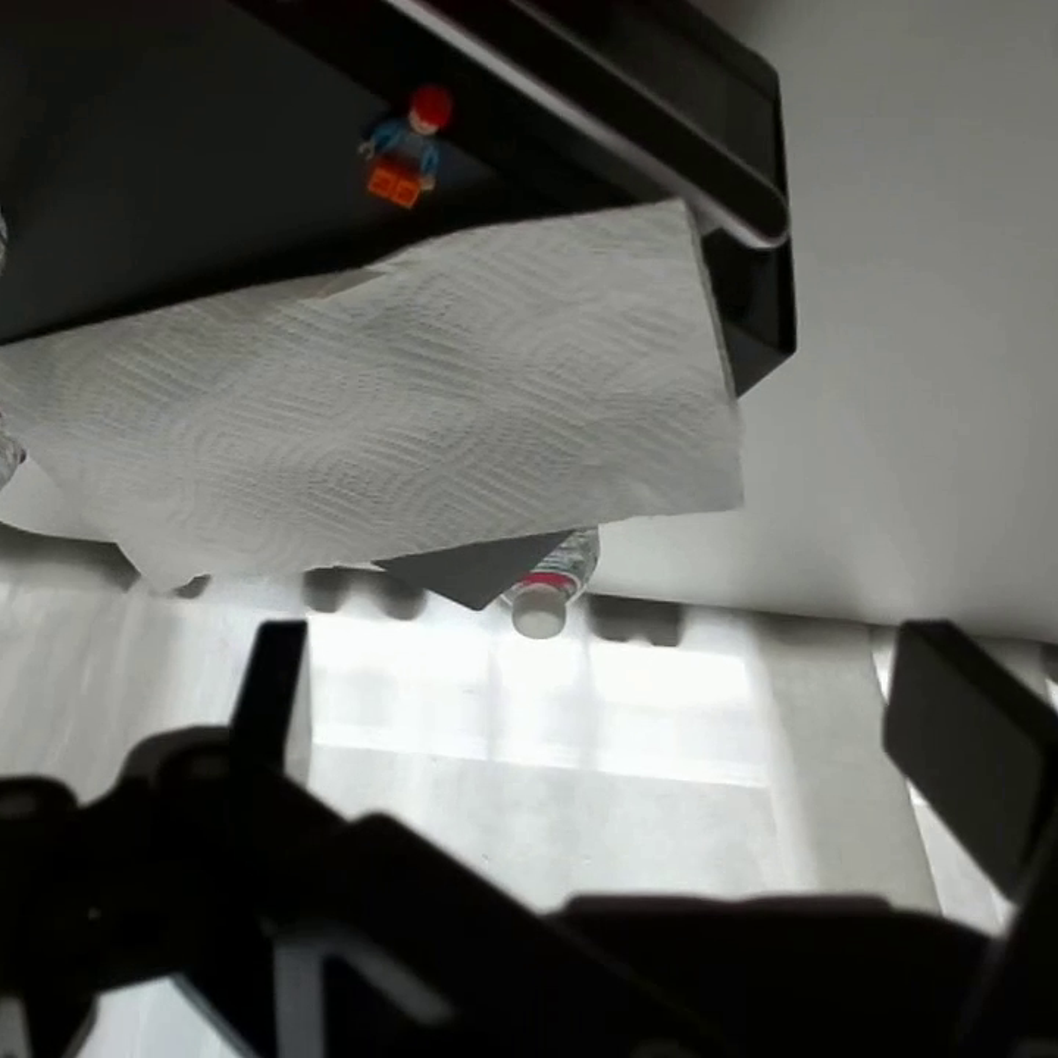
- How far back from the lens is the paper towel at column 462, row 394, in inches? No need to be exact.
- 16 inches
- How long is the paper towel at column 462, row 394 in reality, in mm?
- 280 millimetres
